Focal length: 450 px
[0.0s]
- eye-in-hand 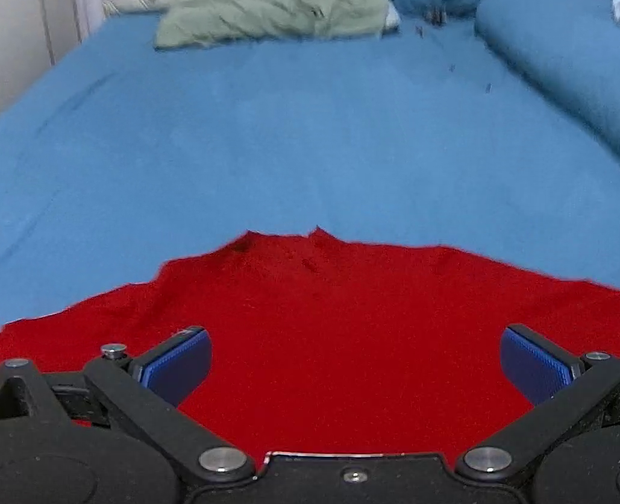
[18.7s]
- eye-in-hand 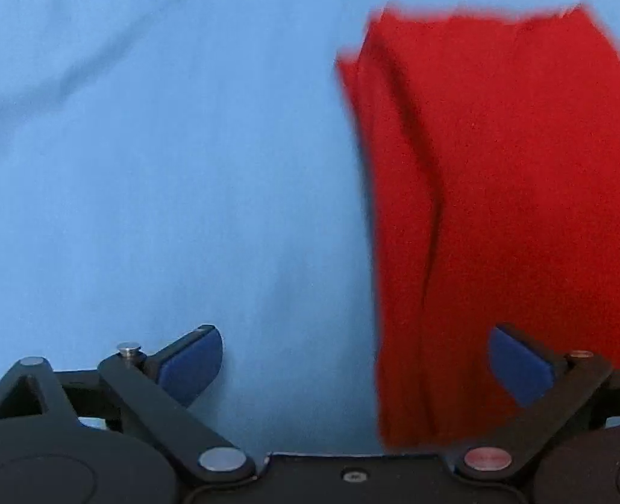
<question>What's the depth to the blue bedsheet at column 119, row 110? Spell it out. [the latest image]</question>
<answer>Twenty-three centimetres.</answer>
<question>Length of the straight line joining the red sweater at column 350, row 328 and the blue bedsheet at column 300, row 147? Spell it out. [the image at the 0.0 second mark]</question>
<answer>Thirty-three centimetres.</answer>
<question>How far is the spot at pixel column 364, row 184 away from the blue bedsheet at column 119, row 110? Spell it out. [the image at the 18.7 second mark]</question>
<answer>Fifteen centimetres.</answer>
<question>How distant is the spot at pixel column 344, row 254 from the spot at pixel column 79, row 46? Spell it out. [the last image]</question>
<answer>Twenty-three centimetres.</answer>
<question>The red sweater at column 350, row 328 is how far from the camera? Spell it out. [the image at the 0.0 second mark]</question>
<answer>Thirty-eight centimetres.</answer>
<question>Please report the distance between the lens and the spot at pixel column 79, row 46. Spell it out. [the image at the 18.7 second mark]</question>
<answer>Twenty-five centimetres.</answer>
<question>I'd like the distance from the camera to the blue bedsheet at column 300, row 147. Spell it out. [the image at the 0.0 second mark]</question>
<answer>Sixty-three centimetres.</answer>
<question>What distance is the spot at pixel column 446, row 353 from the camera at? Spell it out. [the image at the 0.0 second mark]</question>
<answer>Thirty-six centimetres.</answer>
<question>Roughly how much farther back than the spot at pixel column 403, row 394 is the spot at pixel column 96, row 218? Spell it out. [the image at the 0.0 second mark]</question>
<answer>Eighteen centimetres.</answer>
